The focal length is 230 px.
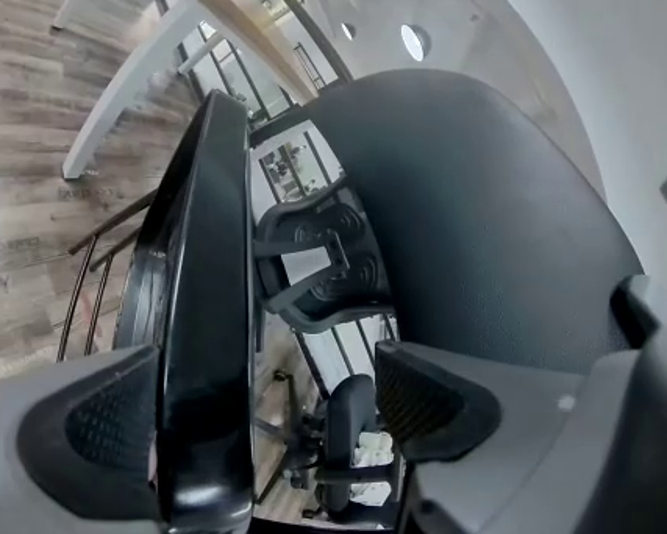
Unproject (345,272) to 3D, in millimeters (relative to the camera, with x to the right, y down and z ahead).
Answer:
(41, 18, 773)

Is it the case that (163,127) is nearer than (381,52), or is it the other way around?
(163,127)

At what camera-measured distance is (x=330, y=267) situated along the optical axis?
70.7 cm

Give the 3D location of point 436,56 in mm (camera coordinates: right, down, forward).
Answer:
(2365, -4094, 3661)

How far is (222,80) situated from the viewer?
1.287 metres

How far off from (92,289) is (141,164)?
59.7 centimetres

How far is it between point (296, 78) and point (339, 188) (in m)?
0.387

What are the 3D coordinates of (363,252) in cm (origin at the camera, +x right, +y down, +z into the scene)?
(9.2, -4.5, 73.6)

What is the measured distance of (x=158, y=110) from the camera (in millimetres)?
869

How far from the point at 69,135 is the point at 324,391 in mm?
2003

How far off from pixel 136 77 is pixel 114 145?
57.0 centimetres

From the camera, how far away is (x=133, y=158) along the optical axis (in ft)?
2.283

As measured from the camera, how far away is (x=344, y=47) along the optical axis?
15.571 ft

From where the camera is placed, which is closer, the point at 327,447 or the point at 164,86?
the point at 327,447

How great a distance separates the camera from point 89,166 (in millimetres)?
504

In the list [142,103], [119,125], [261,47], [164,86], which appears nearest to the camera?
[261,47]

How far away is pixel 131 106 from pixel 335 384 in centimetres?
214.8

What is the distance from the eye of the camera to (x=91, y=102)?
49.4cm

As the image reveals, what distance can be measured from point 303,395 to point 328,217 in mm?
1198

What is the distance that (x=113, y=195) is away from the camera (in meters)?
0.594

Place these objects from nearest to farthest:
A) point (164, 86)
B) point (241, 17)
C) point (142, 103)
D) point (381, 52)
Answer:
point (241, 17) → point (142, 103) → point (164, 86) → point (381, 52)

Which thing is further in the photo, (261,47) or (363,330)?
(363,330)

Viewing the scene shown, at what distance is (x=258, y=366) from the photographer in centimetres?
113.3
